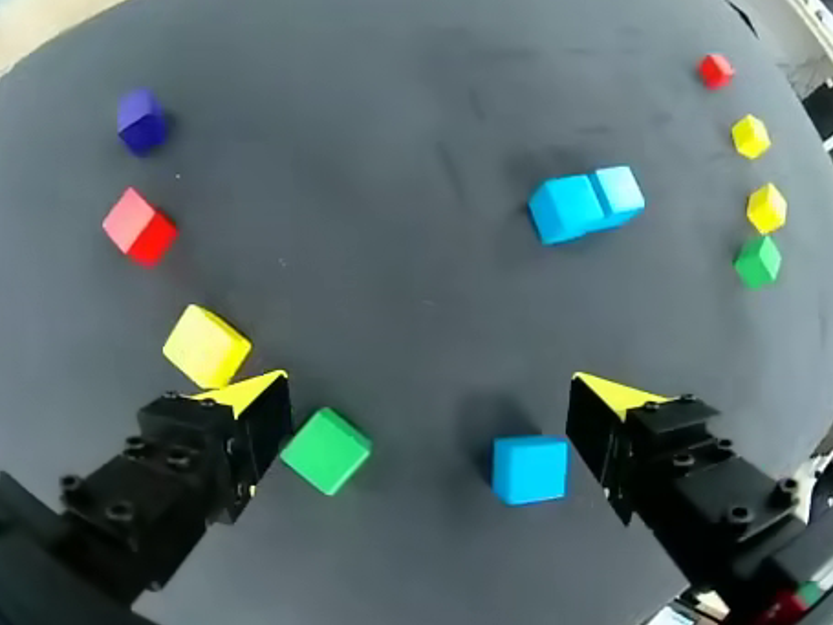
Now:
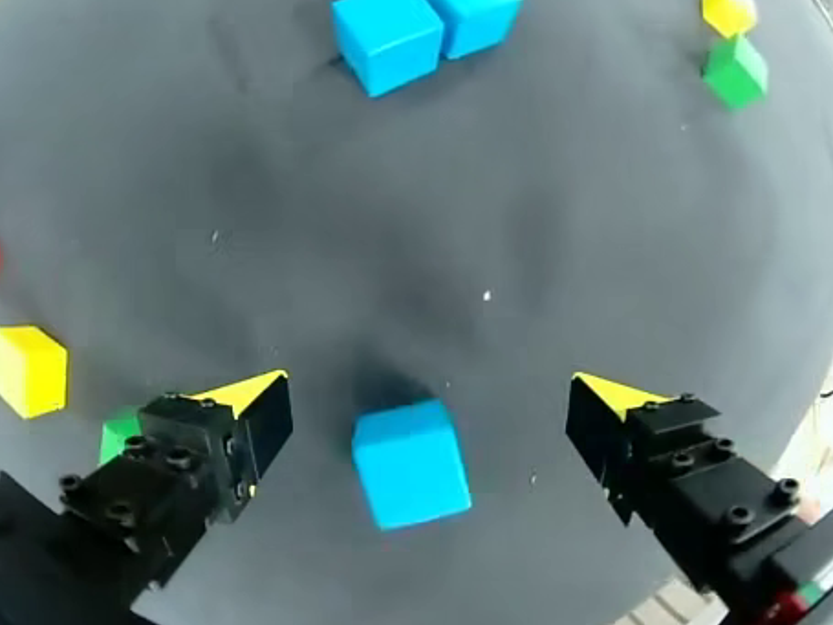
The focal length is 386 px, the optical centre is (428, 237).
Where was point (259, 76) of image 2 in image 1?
[474, 204]
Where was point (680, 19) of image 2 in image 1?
[730, 216]
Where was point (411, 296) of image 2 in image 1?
[545, 372]
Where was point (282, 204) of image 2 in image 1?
[482, 298]
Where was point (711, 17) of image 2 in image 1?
[752, 216]
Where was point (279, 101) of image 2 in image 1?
[487, 228]
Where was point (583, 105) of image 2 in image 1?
[657, 276]
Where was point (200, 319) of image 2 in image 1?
[406, 357]
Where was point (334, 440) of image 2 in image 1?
[475, 454]
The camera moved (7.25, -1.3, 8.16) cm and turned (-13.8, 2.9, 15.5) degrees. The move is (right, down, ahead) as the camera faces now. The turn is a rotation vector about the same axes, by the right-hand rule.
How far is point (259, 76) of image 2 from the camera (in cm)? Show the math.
Match in image 1: (474, 204)
Lens distortion: too large to triangulate
Depth by eye: about 13.8 cm
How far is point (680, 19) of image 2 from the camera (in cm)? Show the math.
Match in image 1: (730, 216)
Lens distortion: too large to triangulate
Depth by eye: about 17.6 cm
